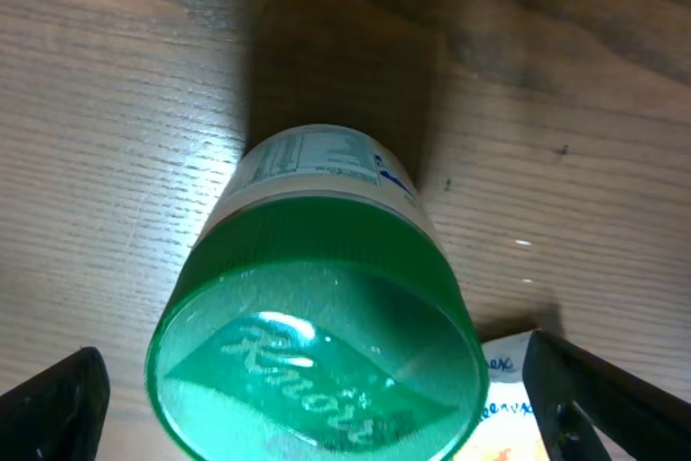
The end effector points straight at the green lid after shifting 2 millimeters right and 13 millimeters up.
